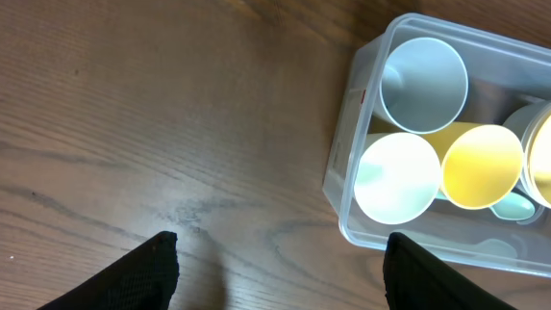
Which of the container at [522, 74] and the yellow cup at [480, 152] is closer to the fingertips? Reply in plain English.
Answer: Closest is the yellow cup.
